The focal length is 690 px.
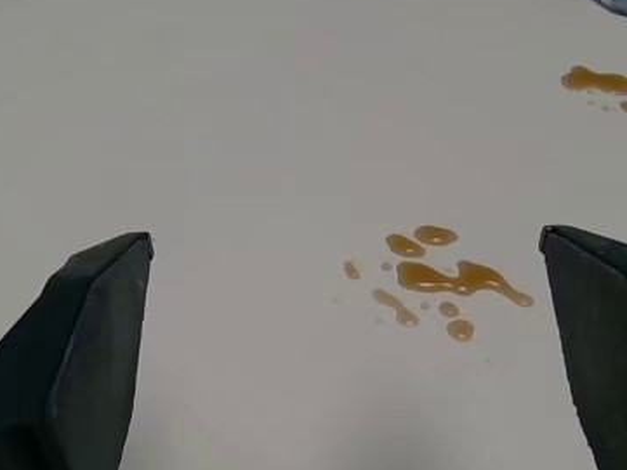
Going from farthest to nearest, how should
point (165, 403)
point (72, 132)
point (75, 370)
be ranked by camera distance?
point (72, 132) → point (165, 403) → point (75, 370)

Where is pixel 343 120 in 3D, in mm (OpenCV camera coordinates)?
(13, -51, 308)

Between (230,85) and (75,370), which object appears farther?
(230,85)

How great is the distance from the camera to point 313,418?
7.82 inches

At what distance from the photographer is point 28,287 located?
22.4cm

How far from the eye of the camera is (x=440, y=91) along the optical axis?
331mm

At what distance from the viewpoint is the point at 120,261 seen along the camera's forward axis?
3.98 inches

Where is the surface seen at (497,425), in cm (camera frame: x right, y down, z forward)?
(5.3, 5.6, 20.1)

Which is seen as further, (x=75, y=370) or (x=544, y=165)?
(x=544, y=165)

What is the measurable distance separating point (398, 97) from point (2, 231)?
183mm

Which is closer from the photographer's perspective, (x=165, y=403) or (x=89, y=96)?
(x=165, y=403)

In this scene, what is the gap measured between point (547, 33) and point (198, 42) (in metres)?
0.189

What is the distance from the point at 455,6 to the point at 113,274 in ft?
1.128

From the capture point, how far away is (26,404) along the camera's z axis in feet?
0.238

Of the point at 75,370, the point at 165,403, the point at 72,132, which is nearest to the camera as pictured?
the point at 75,370

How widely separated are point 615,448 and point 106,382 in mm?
71

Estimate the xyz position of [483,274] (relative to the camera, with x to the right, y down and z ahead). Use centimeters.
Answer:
(6.0, 1.4, 24.5)

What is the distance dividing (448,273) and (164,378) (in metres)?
0.105

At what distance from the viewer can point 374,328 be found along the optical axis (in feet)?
0.734

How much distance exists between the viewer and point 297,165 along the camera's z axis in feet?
0.923

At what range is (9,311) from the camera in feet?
0.707

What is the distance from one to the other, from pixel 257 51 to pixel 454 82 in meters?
0.099

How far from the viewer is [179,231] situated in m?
0.249
